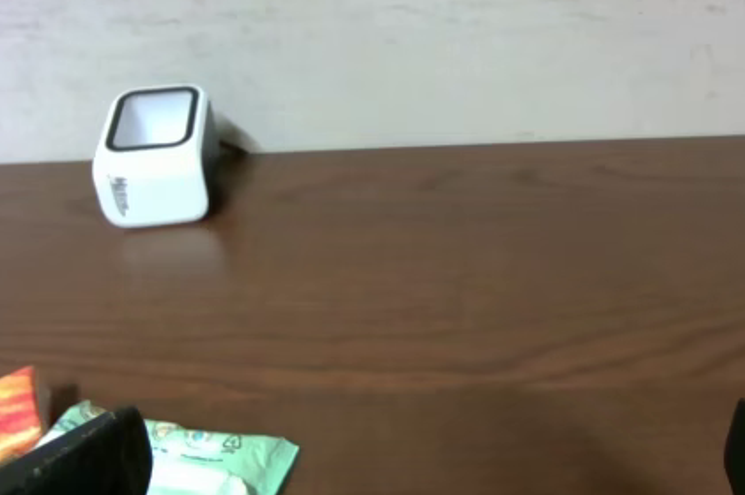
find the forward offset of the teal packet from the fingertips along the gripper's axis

0.117 meters.

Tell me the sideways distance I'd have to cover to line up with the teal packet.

0.094 meters to the left.

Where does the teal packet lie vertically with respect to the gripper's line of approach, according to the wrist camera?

0.125 meters down.

